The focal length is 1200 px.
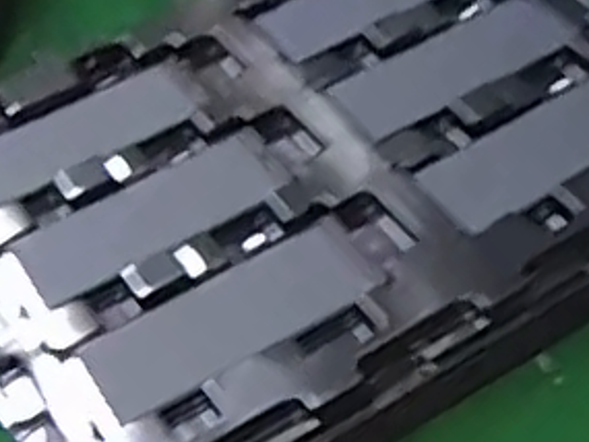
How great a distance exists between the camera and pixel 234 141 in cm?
43.8

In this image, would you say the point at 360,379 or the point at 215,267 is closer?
the point at 360,379

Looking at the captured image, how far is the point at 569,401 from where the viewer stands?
0.365m

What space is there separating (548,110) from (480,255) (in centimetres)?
7.5

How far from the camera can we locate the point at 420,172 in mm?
415

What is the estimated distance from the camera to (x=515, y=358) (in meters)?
0.372

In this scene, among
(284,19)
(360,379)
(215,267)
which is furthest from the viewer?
(284,19)

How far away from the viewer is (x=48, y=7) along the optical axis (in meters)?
0.536

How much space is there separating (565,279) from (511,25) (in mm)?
129

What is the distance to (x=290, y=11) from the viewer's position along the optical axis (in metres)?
0.490

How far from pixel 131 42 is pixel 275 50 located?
0.188ft

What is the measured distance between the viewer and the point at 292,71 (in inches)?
18.22

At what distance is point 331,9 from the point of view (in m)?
0.487

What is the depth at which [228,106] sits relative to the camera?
0.446 meters

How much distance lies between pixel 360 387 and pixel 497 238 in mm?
72

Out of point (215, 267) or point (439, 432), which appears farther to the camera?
point (215, 267)

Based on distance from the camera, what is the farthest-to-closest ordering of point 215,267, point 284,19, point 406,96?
point 284,19
point 406,96
point 215,267

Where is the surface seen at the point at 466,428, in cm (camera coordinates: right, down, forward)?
(5.2, 6.3, 36.1)

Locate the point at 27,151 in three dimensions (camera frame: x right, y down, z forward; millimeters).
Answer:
(-96, -25, 453)

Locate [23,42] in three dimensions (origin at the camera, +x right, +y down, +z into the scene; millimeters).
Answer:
(-113, -75, 526)

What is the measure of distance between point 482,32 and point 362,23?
0.162 feet

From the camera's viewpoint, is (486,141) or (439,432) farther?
(486,141)
